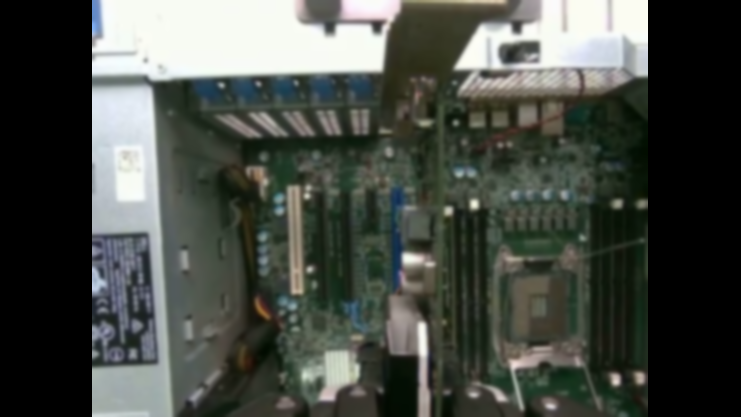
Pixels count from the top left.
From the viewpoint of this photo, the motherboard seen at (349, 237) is 14 inches away.
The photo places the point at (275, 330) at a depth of 12 inches.
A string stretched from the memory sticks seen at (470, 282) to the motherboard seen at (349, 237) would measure 4 inches.
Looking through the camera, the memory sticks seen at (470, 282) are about 14 inches away.
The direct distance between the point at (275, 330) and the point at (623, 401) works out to 12 inches.
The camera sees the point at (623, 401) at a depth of 14 inches.
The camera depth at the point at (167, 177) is 9 inches.
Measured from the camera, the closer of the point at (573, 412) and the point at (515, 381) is the point at (573, 412).
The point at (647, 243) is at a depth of 14 inches.
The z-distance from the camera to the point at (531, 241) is 14 inches.
